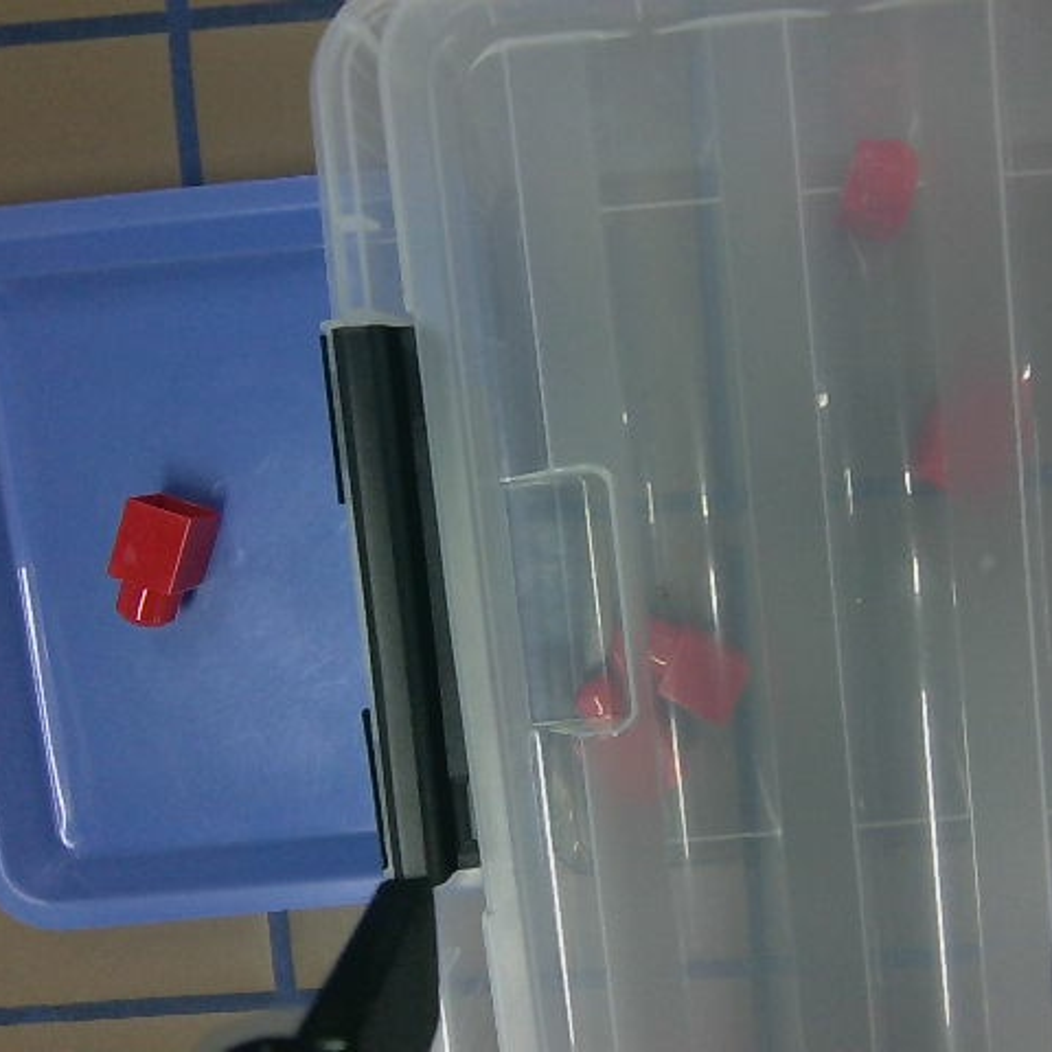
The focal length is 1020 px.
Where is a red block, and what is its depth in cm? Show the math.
Location: (158, 557)
Edges: (145, 626), (177, 496)
Size in pixels = sqrt((177 - 145)^2 + (626 - 496)^2) = 134 px
True size ≈ 6.0 cm
Depth = focal length * true size / size in pixels = 1020 * 6.0 / 134 = 45.7 cm
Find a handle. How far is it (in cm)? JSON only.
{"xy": [404, 614], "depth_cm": 31.1}
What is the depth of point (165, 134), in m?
0.462
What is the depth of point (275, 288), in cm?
46.7
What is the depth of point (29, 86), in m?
0.460
